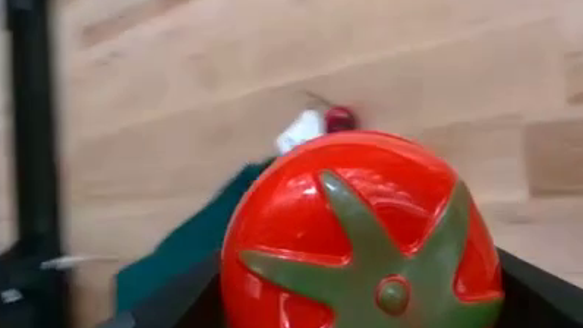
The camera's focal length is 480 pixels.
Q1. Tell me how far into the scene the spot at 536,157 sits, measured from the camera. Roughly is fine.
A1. Roughly 23 cm

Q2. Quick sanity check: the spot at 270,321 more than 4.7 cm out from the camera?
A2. Yep

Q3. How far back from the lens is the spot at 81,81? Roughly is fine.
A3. Roughly 51 cm

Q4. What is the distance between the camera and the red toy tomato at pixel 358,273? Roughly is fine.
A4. Roughly 8 cm

